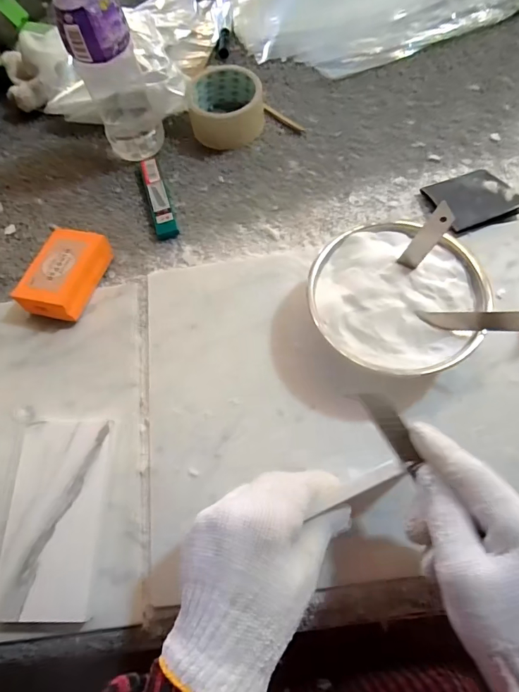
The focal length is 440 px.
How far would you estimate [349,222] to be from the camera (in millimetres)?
476

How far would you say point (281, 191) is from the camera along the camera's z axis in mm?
504

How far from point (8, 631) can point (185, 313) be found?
292 millimetres

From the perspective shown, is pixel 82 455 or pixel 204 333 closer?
pixel 82 455

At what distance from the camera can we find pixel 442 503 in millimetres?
263

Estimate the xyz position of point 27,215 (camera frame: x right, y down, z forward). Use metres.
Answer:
(-0.270, -0.152, 0.512)

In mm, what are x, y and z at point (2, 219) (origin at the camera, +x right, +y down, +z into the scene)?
(-297, -146, 508)

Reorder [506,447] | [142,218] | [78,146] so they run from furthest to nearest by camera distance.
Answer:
[78,146]
[142,218]
[506,447]

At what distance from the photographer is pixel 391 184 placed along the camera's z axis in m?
0.497

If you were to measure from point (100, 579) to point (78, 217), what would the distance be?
0.383 meters

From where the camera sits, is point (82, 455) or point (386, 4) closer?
point (82, 455)

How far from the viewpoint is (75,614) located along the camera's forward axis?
32.6 centimetres

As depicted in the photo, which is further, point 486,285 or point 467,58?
point 467,58

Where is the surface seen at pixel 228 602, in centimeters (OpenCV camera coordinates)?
(-1.7, 13.9, 23.8)

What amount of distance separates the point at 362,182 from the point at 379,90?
152 mm

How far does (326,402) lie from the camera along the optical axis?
0.391 meters

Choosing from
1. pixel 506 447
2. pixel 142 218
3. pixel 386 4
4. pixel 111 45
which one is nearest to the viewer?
pixel 506 447

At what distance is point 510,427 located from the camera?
364mm

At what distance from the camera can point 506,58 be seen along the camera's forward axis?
0.574 metres

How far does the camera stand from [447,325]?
1.207 ft

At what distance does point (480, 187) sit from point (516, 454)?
0.279m

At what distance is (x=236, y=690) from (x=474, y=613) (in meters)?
0.128

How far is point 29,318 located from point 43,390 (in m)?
0.080
